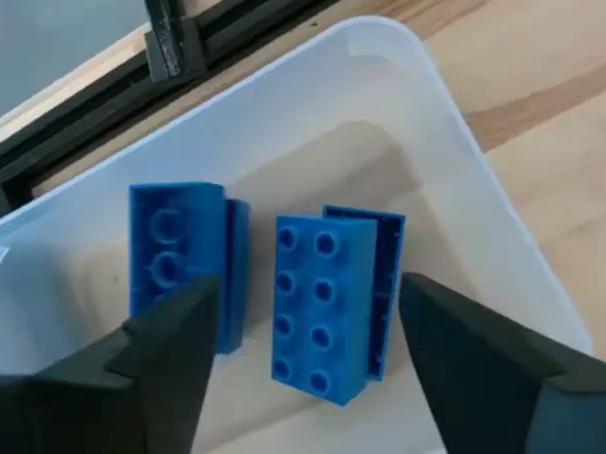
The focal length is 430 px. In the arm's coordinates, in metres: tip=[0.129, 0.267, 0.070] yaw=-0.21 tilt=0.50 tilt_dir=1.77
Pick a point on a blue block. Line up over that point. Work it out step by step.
Blue block: at (326, 246)
Spot straight below the gripper: (331, 287)
Offset right in the picture ≈ -0.002 m
Offset up in the picture ≈ 0.014 m
Picture right, in the arm's axes = (cos(yaw), sin(yaw)) = (cos(-0.21), sin(-0.21)) = (0.978, -0.208)
Picture up, in the arm's axes = (-sin(yaw), cos(yaw)) = (0.208, 0.978)
Move = offset right × picture right + offset up × picture up = -0.002 × (0.978, -0.208) + 0.014 × (0.208, 0.978) = (0.001, 0.014) m
Goal = tip + move = (0.129, 0.267) + (0.001, 0.014) = (0.130, 0.281) m
Distance to move = √(0.001² + 0.014²) = 0.014 m
Lined up before moving (within 0.02 m)? 0.014 < 0.02, so yes
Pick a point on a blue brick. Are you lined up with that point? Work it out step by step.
Blue brick: at (188, 224)
Spot straight below the gripper: (331, 287)
Offset right in the picture ≈ -0.053 m
Offset up in the picture ≈ 0.022 m
Picture right, in the arm's axes = (cos(yaw), sin(yaw)) = (cos(-0.21), sin(-0.21)) = (0.978, -0.208)
Picture up, in the arm's axes = (-sin(yaw), cos(yaw)) = (0.208, 0.978)
Move = offset right × picture right + offset up × picture up = -0.053 × (0.978, -0.208) + 0.022 × (0.208, 0.978) = (-0.047, 0.033) m
Goal = tip + move = (0.129, 0.267) + (-0.047, 0.033) = (0.082, 0.300) m
Distance to move = √((-0.047)² + 0.033²) = 0.057 m
Lined up (within 0.02 m)? 0.057 ≥ 0.02, so no
